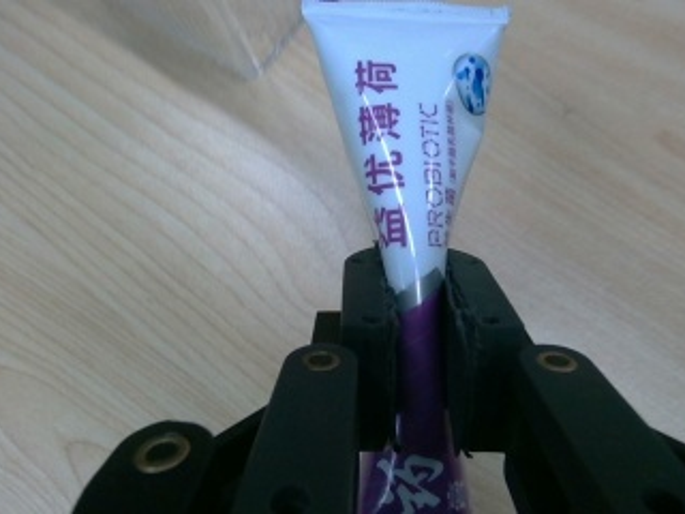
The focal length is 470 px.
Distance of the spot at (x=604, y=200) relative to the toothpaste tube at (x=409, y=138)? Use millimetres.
125 millimetres
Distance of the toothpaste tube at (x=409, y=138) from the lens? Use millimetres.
83 millimetres
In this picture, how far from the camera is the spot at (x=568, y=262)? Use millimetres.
168 millimetres
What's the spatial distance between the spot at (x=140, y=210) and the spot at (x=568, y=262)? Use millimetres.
170 millimetres
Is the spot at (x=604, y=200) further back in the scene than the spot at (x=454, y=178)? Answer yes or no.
yes
